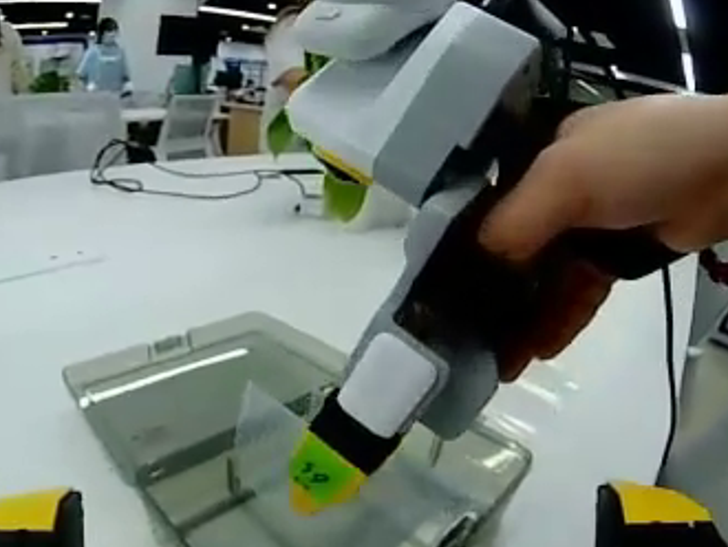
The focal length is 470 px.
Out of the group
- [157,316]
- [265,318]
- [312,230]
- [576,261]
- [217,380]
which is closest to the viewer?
[576,261]

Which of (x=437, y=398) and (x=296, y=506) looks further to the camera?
(x=296, y=506)

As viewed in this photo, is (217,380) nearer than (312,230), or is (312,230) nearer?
(217,380)

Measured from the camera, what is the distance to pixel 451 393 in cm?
13.3

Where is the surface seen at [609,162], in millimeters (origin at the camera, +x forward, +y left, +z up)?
(111, -67, 30)

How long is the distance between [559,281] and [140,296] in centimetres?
39.2

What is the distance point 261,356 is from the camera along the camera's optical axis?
30.9 centimetres

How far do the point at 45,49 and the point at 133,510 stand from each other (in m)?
6.386

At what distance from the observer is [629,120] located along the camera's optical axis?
109mm

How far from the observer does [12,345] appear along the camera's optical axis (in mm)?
299

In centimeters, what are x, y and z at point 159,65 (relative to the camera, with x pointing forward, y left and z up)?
(411.5, 206.0, 217.0)

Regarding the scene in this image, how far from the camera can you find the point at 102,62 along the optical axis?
10.252ft

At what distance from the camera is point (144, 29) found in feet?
14.939

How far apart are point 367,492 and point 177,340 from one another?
16.7 cm

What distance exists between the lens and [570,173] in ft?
0.377

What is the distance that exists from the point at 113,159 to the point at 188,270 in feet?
2.055

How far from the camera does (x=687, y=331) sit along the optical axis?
528mm

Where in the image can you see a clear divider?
(276, 435)
